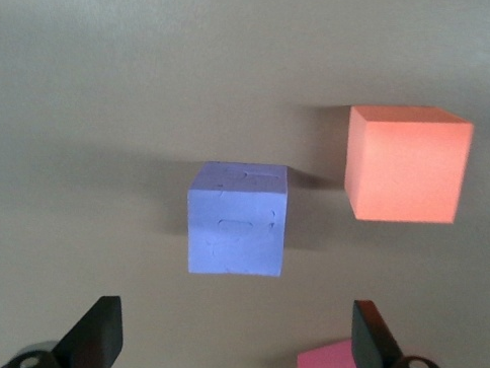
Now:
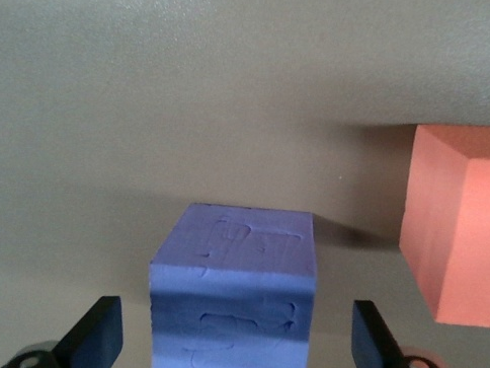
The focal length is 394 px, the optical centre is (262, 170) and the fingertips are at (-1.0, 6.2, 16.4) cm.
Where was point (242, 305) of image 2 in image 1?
[244, 214]
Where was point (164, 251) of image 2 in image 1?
[196, 183]
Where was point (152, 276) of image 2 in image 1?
[190, 196]
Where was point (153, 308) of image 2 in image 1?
[189, 217]
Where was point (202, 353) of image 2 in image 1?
[219, 245]
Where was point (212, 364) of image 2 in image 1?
[225, 252]
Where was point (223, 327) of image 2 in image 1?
[232, 228]
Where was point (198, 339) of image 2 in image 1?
[217, 236]
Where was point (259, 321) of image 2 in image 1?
[254, 223]
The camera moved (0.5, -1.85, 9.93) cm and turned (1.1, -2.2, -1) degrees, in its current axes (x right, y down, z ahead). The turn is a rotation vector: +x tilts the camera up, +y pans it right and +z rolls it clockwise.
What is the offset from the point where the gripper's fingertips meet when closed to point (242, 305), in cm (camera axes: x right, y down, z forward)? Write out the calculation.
Same point in image 1: (244, 214)
Lens distortion: small
Corrected for the turn = (244, 214) rotated by (-1.1, 2.2, 1) degrees = (258, 221)
Shift in y = 221 - 305 = -84 px
Pixels from centre = 221 - 170 = 51 px
Depth = (focal length × move down - pixels from centre × move ahead) / shift = (394 × (-1.85) - 51 × 9.93) / (-84) = (-728.9 - 506.43) / (-84) = -1235.33 / (-84) = 14.7 cm
Right of the camera = (x - centre x) × depth / focal length = (242 - 262) × 14.7 / 394 = -0.7 cm
Down from the camera = (y - centre y) × depth / focal length = (305 - 170) × 14.7 / 394 = 5.0 cm
From the fingertips = (right, down, depth) - fingertips = (-0.7, 5.0, 14.7) - (-1.0, 6.2, 16.4) = (0.3, -1.2, -1.7) cm
Between the fingers? maybe
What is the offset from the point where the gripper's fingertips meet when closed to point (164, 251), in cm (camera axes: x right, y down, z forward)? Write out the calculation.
Same point in image 1: (196, 183)
Lens distortion: small
Corrected for the turn = (196, 183) rotated by (-1.1, 2.2, 1) degrees = (211, 189)
Shift in y = 189 - 251 = -62 px
Pixels from centre = 189 - 170 = 19 px
Depth = (focal length × move down - pixels from centre × move ahead) / shift = (394 × (-1.85) - 19 × 9.93) / (-62) = (-728.9 - 188.67) / (-62) = -917.57 / (-62) = 14.8 cm
Right of the camera = (x - centre x) × depth / focal length = (164 - 262) × 14.8 / 394 = -3.7 cm
Down from the camera = (y - centre y) × depth / focal length = (251 - 170) × 14.8 / 394 = 3.0 cm
From the fingertips = (right, down, depth) - fingertips = (-3.7, 3.0, 14.8) - (-1.0, 6.2, 16.4) = (-2.7, -3.2, -1.6) cm
Between the fingers? no
